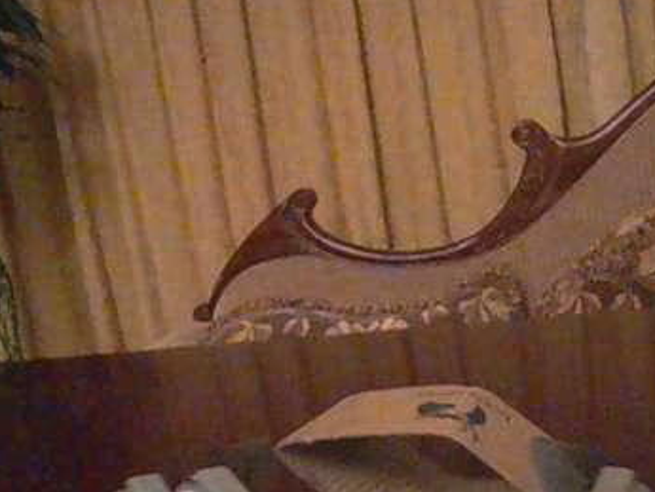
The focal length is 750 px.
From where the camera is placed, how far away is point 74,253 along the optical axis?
2.677 m

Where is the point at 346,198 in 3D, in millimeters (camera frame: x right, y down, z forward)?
(62, -147, 2350)

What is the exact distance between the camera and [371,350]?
51.6cm

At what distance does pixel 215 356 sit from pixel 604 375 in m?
0.297

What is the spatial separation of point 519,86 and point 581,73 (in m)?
0.174

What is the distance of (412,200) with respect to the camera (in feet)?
7.495

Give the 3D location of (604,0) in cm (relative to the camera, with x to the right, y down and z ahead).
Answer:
(75.2, -66.4, 200.5)

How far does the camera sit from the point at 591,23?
2.025m

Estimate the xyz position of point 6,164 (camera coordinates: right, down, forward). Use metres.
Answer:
(-1.135, -0.287, 2.709)

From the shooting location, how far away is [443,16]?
2.166m

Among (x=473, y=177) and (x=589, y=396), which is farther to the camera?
(x=473, y=177)

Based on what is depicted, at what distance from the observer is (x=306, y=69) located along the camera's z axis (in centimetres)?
231.9

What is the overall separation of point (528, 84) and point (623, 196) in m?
0.663

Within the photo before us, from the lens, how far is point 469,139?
2.202 metres

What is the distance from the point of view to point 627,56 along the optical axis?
2.004 metres

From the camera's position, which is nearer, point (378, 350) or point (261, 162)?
point (378, 350)

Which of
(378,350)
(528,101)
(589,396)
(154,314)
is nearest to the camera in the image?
(589,396)

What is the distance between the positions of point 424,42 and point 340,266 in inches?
31.55

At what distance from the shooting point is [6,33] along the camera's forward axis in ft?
7.329

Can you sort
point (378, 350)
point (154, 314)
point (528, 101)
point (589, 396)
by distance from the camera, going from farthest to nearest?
1. point (154, 314)
2. point (528, 101)
3. point (378, 350)
4. point (589, 396)

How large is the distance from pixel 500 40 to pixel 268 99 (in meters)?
0.732

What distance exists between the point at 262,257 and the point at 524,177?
66.6 centimetres

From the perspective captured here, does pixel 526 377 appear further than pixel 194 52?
No
